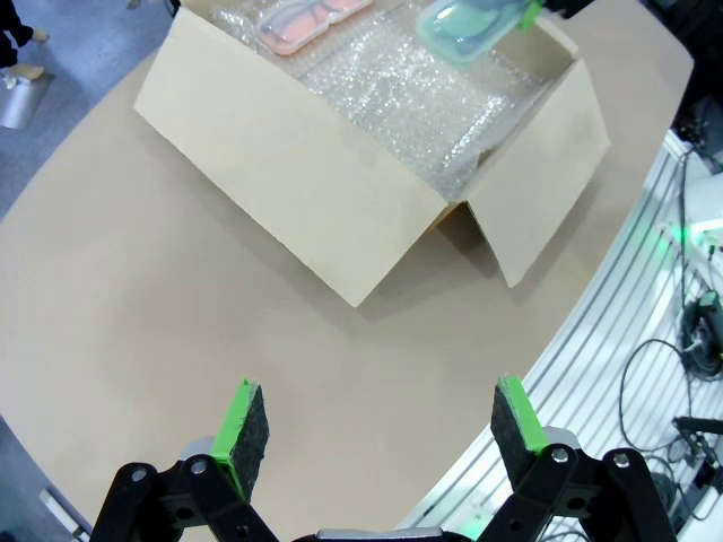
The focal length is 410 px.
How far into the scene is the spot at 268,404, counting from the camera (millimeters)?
383
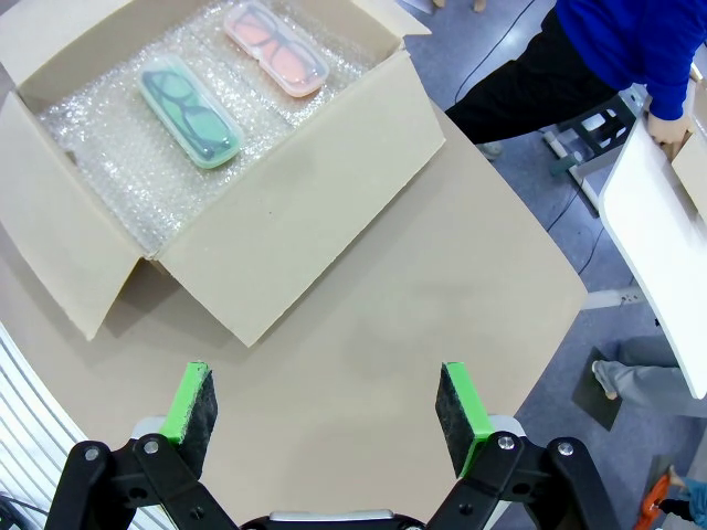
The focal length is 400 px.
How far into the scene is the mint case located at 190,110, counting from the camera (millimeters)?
394
